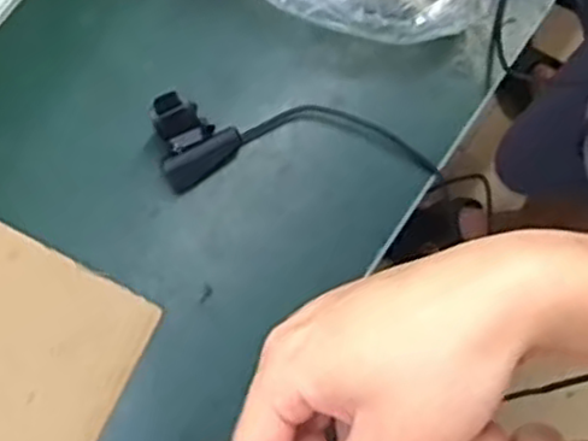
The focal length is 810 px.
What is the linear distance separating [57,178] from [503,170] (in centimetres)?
57.5

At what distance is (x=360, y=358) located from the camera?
0.998 ft

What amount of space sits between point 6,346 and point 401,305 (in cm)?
45.9

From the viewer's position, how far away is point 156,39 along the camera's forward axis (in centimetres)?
70.6

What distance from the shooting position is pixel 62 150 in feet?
2.26

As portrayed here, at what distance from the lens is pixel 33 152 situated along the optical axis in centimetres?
68.4

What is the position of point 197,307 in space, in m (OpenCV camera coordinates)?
(-0.085, 0.073, 0.694)

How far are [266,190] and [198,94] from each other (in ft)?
0.35

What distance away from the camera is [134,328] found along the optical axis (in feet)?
2.24

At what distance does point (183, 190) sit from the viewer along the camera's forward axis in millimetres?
702

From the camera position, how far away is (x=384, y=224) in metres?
0.73

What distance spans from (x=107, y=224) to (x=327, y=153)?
20.3 centimetres

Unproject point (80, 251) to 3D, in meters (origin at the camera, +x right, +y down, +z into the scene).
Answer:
(-0.185, 0.026, 0.685)

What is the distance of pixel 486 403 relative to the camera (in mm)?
302

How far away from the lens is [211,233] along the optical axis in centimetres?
70.6

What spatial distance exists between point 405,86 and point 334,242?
6.43 inches

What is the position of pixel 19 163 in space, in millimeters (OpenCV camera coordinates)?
(-240, -50, 682)
